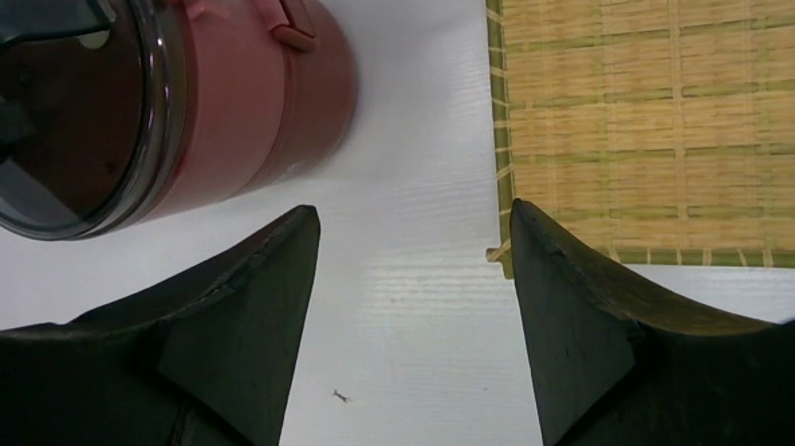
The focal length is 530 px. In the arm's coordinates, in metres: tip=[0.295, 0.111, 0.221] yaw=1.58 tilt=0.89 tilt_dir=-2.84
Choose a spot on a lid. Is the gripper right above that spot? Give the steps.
Lid: pixel (73, 43)
Going straight down, the gripper lands at: (528, 168)
Gap right in the image ≈ -0.150 m
Gap up in the image ≈ 0.060 m
Image right, in the arm's axes = (cos(yaw), sin(yaw)) = (cos(1.58), sin(1.58)) = (-0.009, 1.000)
Image up, in the arm's axes = (-sin(yaw), cos(yaw)) = (-1.000, -0.009)
Move = gap right × image right + gap up × image up = -0.150 × (-0.009, 1.000) + 0.060 × (-1.000, -0.009) = (-0.059, -0.151) m
Goal = tip + move = (0.295, 0.111) + (-0.059, -0.151) = (0.236, -0.040) m
Distance to move = √((-0.059)² + (-0.151)²) = 0.162 m
Lined up (within 0.02 m)? 0.162 ≥ 0.02, so no
